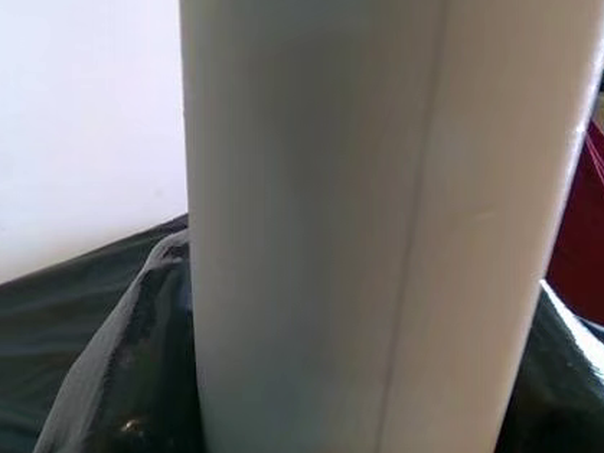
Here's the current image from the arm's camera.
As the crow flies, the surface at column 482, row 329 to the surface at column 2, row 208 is 575 mm.
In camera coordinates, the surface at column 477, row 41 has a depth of 51 mm.
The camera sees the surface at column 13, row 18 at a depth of 505 mm.
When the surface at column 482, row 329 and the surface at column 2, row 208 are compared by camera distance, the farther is the surface at column 2, row 208.
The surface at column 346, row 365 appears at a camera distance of 53 mm.
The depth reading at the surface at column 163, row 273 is 71 mm.
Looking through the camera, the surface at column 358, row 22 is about 51 mm away.
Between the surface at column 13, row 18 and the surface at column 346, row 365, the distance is 558 mm.
